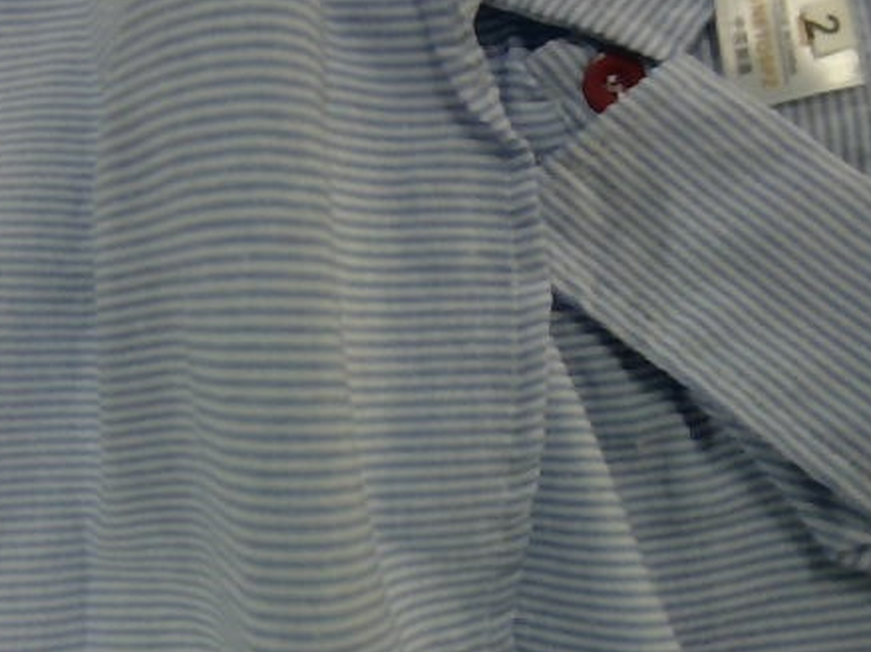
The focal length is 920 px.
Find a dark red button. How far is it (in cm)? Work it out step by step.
Location: (613, 72)
Edges: (584, 97), (633, 55)
Apparent size = √((633 − 584)² + (97 − 55)²) = 65 px
Real size ≈ 1.2 cm
Depth = focal length × real size ÷ apparent size = 920 × 1.2 ÷ 65 = 17.0 cm
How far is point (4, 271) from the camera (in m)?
0.18
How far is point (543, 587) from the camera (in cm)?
16.4
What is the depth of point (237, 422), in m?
0.14
